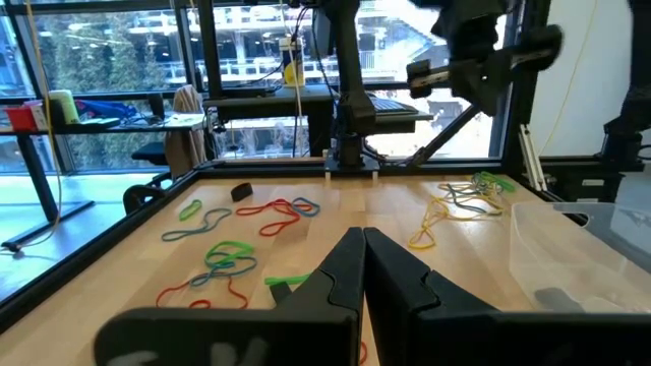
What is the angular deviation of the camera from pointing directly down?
70°
